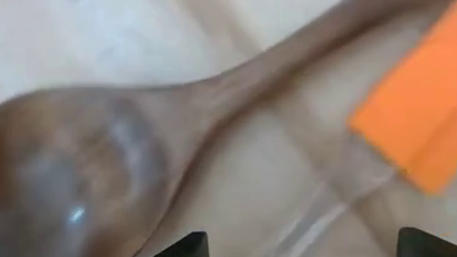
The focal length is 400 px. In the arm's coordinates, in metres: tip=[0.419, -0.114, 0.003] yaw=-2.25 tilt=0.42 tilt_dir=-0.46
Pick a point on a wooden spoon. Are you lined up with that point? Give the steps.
Wooden spoon: pixel (53, 181)
Spot straight below the gripper: (300, 240)
Gap right in the image ≈ -0.066 m
Gap up in the image ≈ 0.016 m
Image right, in the arm's axes = (cos(yaw), sin(yaw)) = (cos(-2.25), sin(-2.25)) = (-0.628, -0.778)
Image up, in the arm's axes = (-sin(yaw), cos(yaw)) = (0.778, -0.628)
Move = gap right * image right + gap up * image up = -0.066 * (-0.628, -0.778) + 0.016 * (0.778, -0.628) = (0.054, 0.041) m
New position = tip + move = (0.419, -0.114) + (0.054, 0.041) = (0.473, -0.073) m
Distance to move = sqrt(0.054^2 + 0.041^2) = 0.068 m
Lined up (within 0.02 m)? 0.068 >= 0.02, so no
